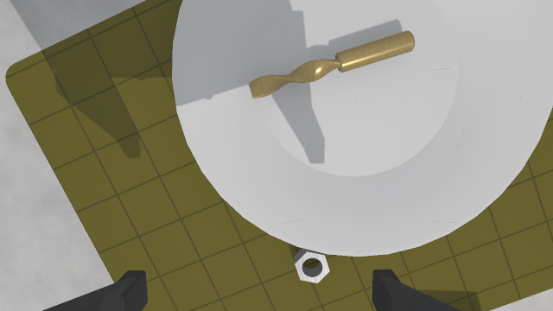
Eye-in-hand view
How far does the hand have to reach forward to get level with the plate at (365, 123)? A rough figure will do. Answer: 6 centimeters
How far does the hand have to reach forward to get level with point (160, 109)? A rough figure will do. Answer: 7 centimeters
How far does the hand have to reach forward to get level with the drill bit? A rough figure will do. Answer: 5 centimeters
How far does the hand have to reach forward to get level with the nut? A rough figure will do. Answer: 6 centimeters
